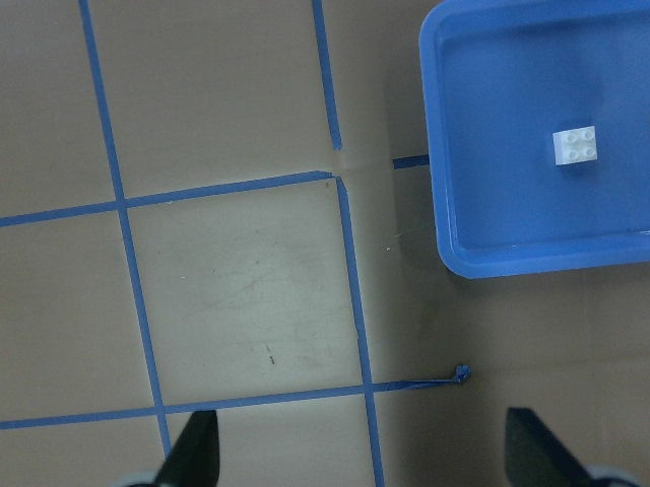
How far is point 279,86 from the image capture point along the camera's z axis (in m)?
0.489

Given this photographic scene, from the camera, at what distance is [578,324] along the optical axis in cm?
49.7

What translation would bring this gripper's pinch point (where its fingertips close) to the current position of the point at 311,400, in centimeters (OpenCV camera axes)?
(-3.2, 12.0, 37.1)

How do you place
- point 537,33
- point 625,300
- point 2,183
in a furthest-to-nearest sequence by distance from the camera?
1. point 2,183
2. point 625,300
3. point 537,33

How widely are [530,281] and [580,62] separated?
22.4cm

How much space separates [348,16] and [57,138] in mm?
339

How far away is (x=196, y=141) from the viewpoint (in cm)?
50.2

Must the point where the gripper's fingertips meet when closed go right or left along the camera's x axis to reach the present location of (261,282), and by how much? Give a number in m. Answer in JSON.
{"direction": "left", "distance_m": 0.087}

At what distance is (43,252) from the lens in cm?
53.0

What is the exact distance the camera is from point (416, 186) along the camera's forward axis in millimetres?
492

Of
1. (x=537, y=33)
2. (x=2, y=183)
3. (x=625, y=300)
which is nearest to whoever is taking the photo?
(x=537, y=33)

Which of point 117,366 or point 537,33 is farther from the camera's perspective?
point 117,366

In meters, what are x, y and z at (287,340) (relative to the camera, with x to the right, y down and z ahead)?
(-0.046, 0.109, 0.524)

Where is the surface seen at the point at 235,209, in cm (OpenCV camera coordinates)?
(-10.2, -3.6, 50.9)

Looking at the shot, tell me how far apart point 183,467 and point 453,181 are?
1.380 feet

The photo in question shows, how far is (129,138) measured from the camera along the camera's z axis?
0.507 m

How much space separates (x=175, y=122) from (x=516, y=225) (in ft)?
1.230

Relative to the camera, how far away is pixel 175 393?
21.35 inches

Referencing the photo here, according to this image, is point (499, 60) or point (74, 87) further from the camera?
point (74, 87)

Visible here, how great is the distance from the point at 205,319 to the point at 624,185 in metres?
0.463

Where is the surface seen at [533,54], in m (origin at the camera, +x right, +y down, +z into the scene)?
(0.201, -0.186, 0.461)

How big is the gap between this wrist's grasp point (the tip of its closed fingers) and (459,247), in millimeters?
355

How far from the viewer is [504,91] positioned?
0.468 metres

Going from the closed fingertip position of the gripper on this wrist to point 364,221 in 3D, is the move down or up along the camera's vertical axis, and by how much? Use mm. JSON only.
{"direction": "up", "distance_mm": 81}

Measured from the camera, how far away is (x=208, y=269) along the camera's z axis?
520mm

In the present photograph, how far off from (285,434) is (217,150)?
12.95 inches
